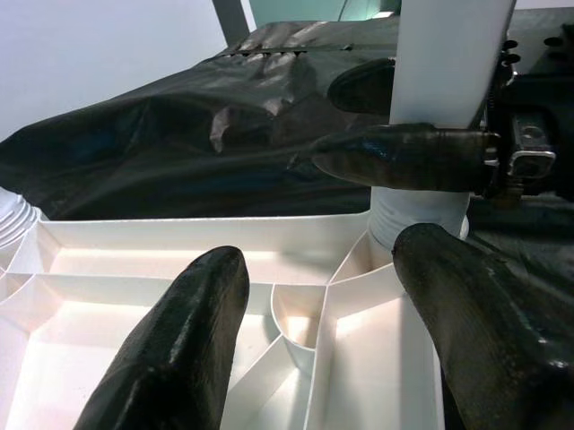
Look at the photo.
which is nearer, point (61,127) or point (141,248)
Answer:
Looks like point (141,248).
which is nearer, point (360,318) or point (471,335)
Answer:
Looks like point (471,335).
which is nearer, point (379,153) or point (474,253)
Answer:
Looks like point (474,253).
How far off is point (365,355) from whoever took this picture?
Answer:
Close to 16.1 centimetres.
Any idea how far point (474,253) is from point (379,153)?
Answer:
I'd say 6.4 centimetres.
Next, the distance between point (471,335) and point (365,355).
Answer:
Straight line: 10.4 centimetres.
